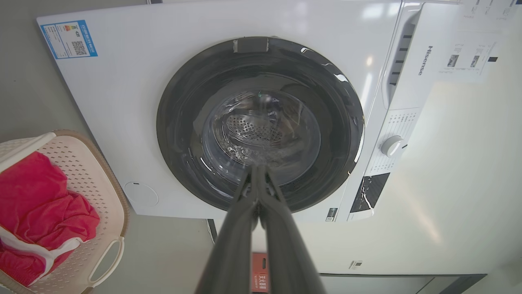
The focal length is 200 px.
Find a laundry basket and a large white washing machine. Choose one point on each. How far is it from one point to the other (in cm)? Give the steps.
Laundry basket: at (69, 149), depth ≈ 41.1 cm
Large white washing machine: at (220, 86), depth ≈ 45.7 cm
Offset in the image plane ≈ 34.2 cm
Depth offset = 45.7 − 41.1 = 4.6 cm
Distance = √(offset in the image plane² + depth offset²) = √(34.2² + 4.6²) = 34.5 cm
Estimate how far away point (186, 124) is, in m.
0.502
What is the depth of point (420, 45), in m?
0.440
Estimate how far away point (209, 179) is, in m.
0.609
